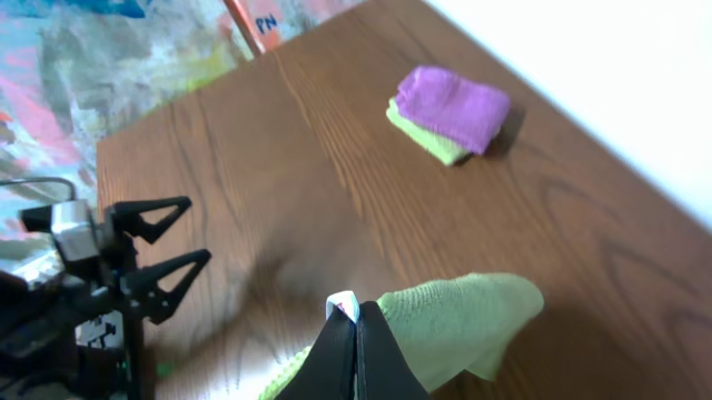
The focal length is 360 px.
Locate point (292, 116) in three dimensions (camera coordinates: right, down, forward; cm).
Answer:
(-11.8, -16.0, 70.3)

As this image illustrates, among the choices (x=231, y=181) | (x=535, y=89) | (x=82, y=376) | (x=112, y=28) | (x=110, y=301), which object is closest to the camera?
(x=110, y=301)

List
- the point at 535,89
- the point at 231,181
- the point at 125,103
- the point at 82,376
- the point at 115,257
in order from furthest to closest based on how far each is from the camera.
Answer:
the point at 125,103 > the point at 231,181 > the point at 535,89 > the point at 82,376 > the point at 115,257

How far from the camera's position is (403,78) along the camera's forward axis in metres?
0.681

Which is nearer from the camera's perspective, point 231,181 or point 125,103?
point 231,181

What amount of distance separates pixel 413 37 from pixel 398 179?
13.60 inches

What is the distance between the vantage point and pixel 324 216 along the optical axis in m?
0.569

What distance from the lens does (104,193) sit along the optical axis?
0.732m

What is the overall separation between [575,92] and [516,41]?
0.144 meters

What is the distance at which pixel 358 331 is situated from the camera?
0.078 meters

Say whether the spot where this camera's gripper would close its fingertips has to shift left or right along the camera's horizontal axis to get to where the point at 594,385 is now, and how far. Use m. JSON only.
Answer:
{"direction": "right", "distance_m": 0.256}

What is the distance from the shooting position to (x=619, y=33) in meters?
0.447

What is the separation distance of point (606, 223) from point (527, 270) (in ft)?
0.392

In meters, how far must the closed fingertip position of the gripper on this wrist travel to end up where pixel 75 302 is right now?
0.380

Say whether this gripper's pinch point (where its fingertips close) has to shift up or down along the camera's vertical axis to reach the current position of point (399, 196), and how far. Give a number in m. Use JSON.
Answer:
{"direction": "up", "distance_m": 0.038}

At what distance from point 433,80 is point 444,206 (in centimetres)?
19.0

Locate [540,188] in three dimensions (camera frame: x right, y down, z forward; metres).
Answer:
(0.263, -0.014, 0.504)

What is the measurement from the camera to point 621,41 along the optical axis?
44.8cm

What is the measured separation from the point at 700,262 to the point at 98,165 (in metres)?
1.036

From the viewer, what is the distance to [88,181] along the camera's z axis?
118.3 cm

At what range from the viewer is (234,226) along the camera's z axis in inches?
23.77

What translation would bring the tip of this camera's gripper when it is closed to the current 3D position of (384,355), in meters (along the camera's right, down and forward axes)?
(0.006, -0.006, -0.029)

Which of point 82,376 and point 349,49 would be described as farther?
point 349,49

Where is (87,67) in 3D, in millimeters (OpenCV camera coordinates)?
(-701, -346, 943)

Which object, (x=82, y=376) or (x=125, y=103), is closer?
(x=82, y=376)

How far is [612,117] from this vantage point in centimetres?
50.7

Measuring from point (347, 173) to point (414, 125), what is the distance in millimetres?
133
